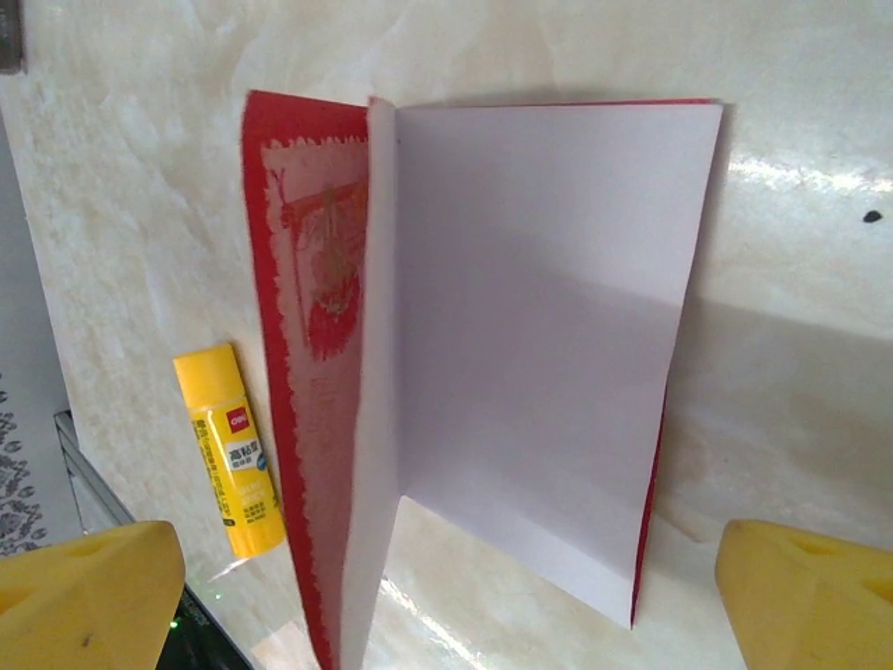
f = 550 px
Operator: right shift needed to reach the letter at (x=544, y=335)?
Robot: Yes
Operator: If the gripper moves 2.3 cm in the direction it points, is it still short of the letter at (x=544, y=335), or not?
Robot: Yes
